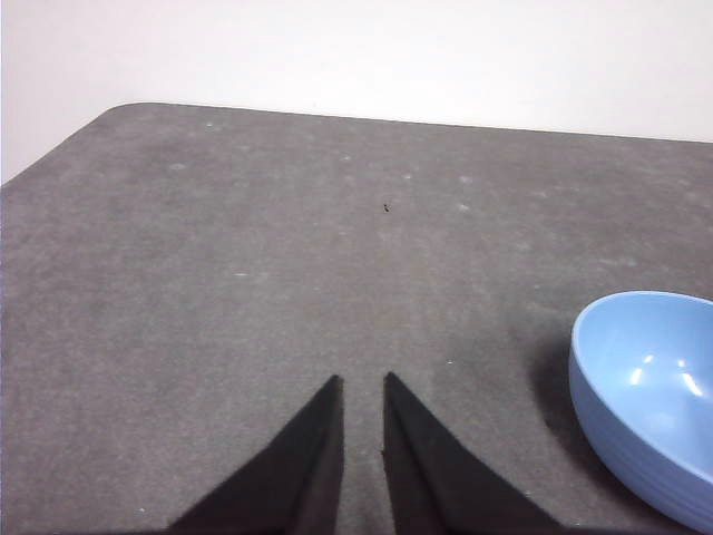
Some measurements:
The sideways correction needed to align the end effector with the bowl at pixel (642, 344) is 16 centimeters right.
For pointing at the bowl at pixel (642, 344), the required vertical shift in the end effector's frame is down.
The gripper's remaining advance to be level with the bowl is 15 centimeters.
